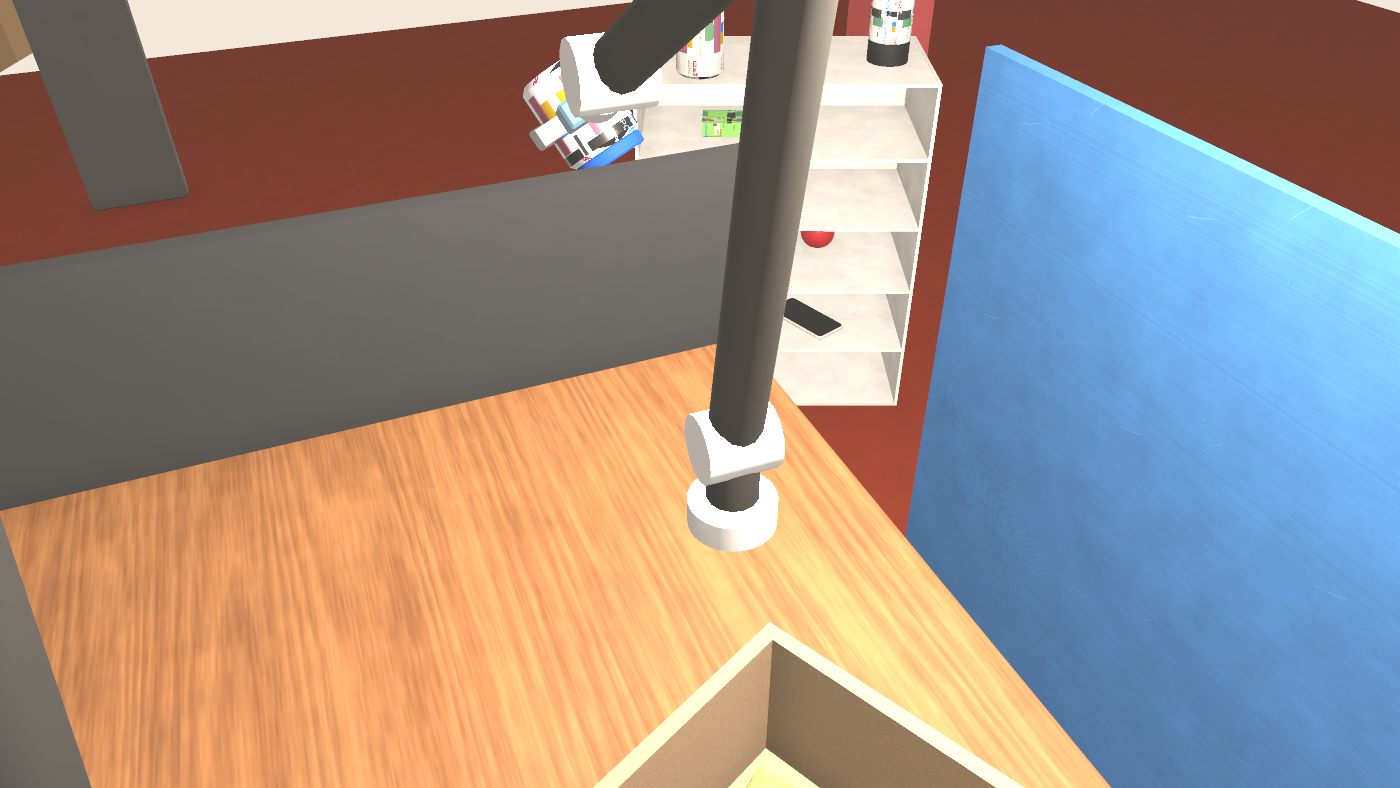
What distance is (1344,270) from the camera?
2.515 ft

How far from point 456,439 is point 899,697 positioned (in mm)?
500

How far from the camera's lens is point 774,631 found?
65.8 centimetres

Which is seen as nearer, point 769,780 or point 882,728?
point 769,780

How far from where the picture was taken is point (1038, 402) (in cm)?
115.1

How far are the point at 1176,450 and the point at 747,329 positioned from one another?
1.628 ft

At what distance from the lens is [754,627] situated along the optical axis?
81.5 cm

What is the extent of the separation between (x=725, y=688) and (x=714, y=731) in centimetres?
3.5

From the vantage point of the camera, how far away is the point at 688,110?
2.048m

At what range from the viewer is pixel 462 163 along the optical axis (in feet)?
10.549

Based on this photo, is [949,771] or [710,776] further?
[710,776]

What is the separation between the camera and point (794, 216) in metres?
0.666

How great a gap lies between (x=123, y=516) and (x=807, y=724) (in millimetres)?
655

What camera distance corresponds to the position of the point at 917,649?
2.614 feet

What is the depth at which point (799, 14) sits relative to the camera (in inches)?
21.98

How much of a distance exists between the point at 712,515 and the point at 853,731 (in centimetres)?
27.0

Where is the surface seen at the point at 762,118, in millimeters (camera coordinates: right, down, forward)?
(38, -166, 610)

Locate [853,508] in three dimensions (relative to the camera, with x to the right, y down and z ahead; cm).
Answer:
(14.1, 10.5, 92.8)

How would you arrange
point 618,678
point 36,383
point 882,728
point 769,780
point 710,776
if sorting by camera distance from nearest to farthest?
point 769,780 → point 882,728 → point 710,776 → point 618,678 → point 36,383

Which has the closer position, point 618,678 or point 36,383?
point 618,678

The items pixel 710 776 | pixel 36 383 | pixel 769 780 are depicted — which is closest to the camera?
pixel 769 780

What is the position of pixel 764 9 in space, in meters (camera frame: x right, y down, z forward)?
(0.036, -0.216, 0.566)

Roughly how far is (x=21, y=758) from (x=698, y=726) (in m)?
0.347
